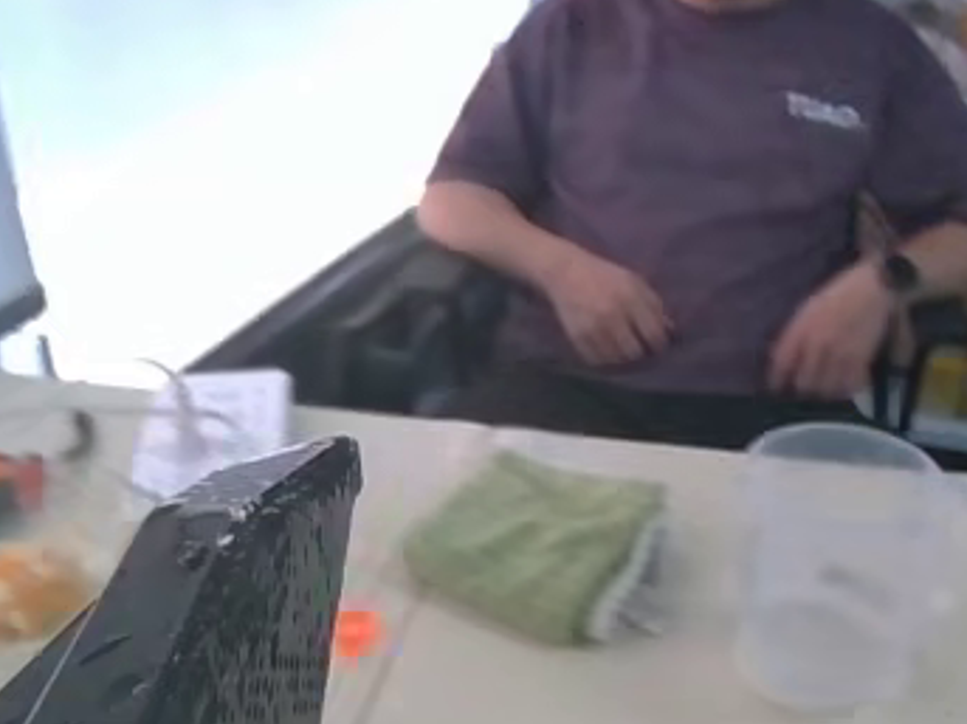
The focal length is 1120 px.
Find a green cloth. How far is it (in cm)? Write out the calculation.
Pixel: (537, 542)
Opposite edges: (440, 510), (638, 576)
Size in pixels = sqrt((638 - 440)**2 + (576 - 510)**2) = 209 px
Real size ~ 12.1 cm
Depth = focal length * real size / size in pixels = 1120 * 12.1 / 209 = 64.8 cm
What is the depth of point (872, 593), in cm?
51.9
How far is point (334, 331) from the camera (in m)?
1.05
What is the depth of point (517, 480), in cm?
65.6
